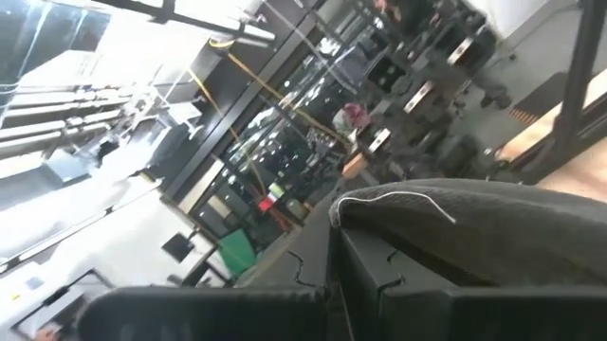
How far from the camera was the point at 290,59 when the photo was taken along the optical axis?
4215 millimetres

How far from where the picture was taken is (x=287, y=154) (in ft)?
14.820

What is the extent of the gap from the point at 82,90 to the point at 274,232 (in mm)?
3201

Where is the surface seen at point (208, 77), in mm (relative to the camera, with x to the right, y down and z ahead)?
(-1430, -1417, 4503)

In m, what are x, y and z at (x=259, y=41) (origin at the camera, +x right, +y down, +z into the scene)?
(-0.534, -1.535, 3.550)

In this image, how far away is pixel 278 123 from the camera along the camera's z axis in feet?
14.604

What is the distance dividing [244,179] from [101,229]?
77.49 inches

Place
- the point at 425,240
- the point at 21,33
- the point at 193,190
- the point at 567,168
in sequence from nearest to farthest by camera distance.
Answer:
the point at 425,240 → the point at 567,168 → the point at 21,33 → the point at 193,190

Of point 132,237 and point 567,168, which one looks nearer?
point 567,168

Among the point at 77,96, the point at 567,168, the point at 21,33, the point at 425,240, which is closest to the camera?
the point at 425,240

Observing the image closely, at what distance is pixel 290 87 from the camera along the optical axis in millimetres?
4305

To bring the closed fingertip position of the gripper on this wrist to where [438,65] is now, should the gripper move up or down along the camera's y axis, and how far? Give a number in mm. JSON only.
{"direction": "up", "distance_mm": 150}

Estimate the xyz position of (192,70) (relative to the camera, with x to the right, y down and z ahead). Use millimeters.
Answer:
(-1593, -1447, 4298)

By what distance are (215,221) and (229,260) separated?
2.117ft

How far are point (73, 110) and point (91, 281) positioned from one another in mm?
1949

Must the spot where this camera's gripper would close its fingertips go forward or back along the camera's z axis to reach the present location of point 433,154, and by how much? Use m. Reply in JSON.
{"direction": "forward", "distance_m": 0.415}

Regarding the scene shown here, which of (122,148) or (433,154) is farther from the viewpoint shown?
(122,148)

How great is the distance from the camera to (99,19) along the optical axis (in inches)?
74.69

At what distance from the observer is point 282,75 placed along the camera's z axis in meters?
4.290

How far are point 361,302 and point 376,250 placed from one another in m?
0.013

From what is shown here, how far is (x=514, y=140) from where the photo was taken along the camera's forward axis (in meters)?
0.630

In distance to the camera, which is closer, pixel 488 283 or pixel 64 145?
pixel 488 283

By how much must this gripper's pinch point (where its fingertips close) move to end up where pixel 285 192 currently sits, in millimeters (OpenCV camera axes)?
(-291, 259, 4328)

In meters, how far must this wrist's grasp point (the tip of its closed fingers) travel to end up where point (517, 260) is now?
0.068

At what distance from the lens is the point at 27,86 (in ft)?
7.849

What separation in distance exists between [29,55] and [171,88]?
246.8 centimetres

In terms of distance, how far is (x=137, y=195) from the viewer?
4.466m
